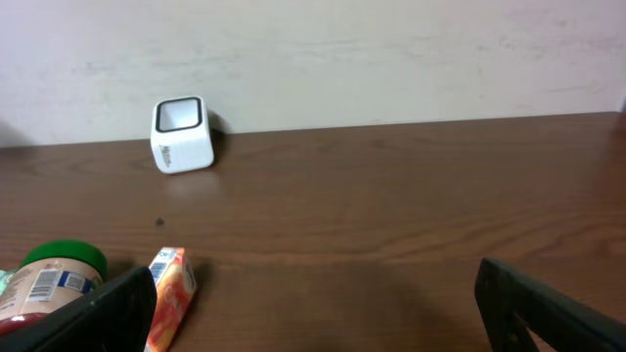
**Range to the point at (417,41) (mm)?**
Roughly 510 mm.

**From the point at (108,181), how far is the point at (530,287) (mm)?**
Looks like 554 mm.

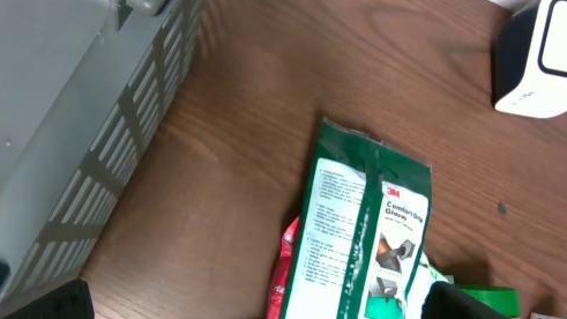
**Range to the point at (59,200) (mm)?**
Roughly 162 mm.

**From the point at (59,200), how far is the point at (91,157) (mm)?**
Looks like 28 mm.

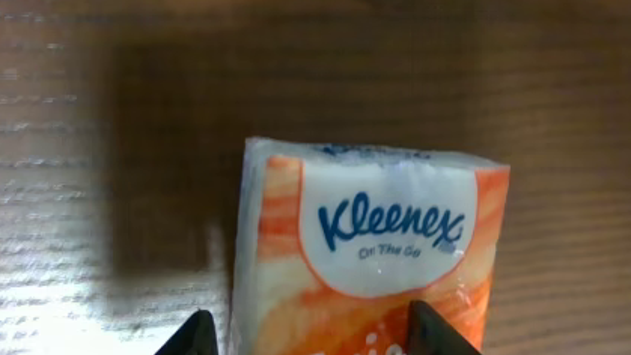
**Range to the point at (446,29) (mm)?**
Roughly 114 mm.

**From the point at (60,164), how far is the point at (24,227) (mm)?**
Looks like 15 mm.

